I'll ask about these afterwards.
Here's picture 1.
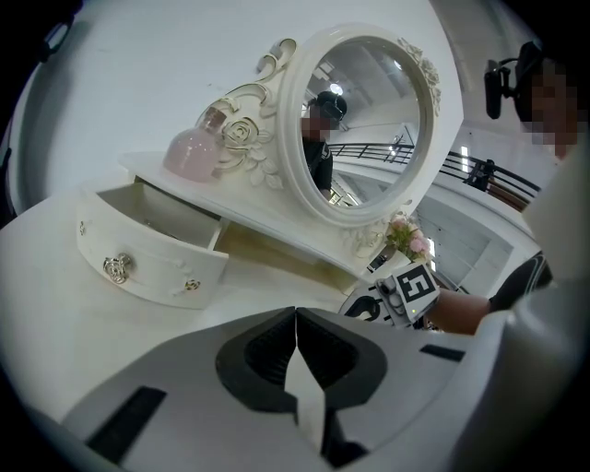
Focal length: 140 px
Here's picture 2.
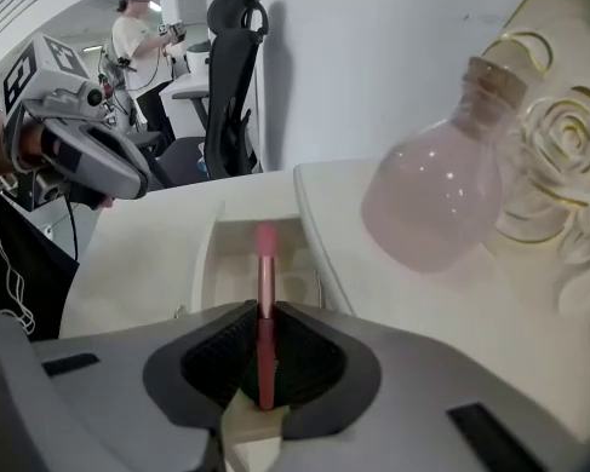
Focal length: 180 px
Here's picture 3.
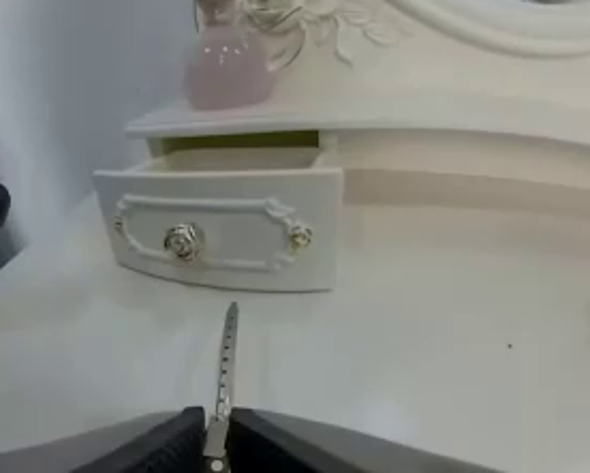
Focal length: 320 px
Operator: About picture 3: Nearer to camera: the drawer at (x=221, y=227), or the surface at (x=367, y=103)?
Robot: drawer at (x=221, y=227)
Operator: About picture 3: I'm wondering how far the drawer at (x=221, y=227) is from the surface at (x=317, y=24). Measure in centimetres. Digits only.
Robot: 24.9
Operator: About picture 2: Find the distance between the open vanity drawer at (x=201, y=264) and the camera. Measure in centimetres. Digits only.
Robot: 10.4
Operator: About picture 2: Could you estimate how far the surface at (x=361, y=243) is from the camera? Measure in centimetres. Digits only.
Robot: 10.8
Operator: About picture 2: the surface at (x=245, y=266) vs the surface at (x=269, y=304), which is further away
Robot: surface at (x=245, y=266)
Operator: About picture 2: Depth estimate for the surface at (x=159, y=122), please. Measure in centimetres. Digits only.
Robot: 120.6
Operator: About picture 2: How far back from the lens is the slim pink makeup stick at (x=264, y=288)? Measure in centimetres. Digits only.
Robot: 12.9
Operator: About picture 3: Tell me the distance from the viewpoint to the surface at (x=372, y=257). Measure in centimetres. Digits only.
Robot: 24.3
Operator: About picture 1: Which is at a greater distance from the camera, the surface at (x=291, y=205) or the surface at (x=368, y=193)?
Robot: surface at (x=368, y=193)
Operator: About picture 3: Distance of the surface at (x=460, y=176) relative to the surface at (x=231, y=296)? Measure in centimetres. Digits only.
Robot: 30.0
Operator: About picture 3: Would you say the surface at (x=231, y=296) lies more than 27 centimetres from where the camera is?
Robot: Nope.
